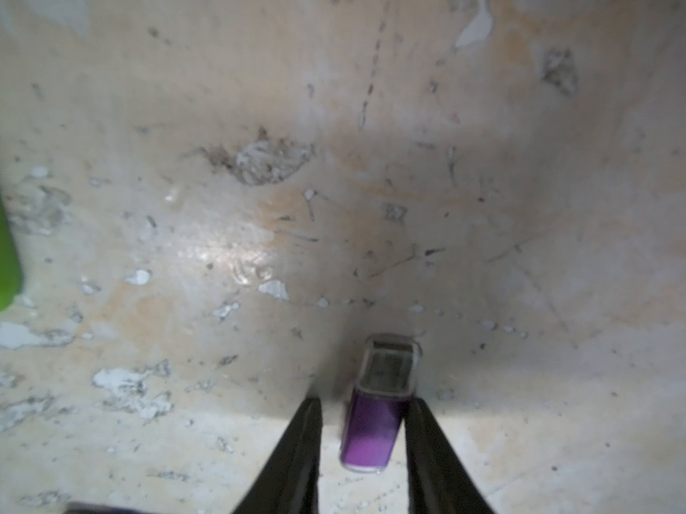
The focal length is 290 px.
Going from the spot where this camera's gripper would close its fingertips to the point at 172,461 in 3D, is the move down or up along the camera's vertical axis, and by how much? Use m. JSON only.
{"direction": "down", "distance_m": 0.019}

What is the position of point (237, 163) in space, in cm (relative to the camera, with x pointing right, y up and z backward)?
(-2.3, 1.9, -6.5)

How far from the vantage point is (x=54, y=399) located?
0.307 feet

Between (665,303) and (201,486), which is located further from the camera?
(201,486)

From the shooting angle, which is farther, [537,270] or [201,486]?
[201,486]

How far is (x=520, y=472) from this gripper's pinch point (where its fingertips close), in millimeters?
75

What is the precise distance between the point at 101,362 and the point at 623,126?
0.15 meters

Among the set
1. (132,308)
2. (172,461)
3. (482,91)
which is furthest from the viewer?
(172,461)

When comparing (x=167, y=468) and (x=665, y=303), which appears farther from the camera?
(x=167, y=468)

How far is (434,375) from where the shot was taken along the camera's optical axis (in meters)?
0.09

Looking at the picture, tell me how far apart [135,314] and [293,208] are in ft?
0.17

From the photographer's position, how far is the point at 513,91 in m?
0.06

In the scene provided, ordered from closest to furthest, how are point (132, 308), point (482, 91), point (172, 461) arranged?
point (482, 91) → point (132, 308) → point (172, 461)

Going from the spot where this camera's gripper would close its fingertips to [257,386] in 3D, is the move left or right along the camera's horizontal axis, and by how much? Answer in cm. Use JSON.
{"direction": "left", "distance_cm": 3.0}

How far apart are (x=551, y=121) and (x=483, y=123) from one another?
0.050 ft

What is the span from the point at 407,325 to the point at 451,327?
0.01 meters

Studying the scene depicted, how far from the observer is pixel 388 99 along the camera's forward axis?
5.9cm

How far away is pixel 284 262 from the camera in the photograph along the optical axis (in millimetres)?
74

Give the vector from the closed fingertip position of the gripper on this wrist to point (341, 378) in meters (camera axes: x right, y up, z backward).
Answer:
(-0.004, 0.014, 0.005)

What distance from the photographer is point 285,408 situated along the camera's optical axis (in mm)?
96

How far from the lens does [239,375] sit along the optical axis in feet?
0.29

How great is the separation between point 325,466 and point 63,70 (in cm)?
12.8

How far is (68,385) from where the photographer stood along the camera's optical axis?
0.09 metres

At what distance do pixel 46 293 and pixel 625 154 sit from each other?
0.15 m

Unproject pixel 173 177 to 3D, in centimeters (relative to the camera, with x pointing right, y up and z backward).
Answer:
(-3.8, 1.7, -6.6)

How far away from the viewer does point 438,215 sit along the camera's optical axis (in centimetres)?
7.0

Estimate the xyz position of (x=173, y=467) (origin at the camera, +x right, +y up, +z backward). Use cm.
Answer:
(-6.1, -7.1, -10.8)
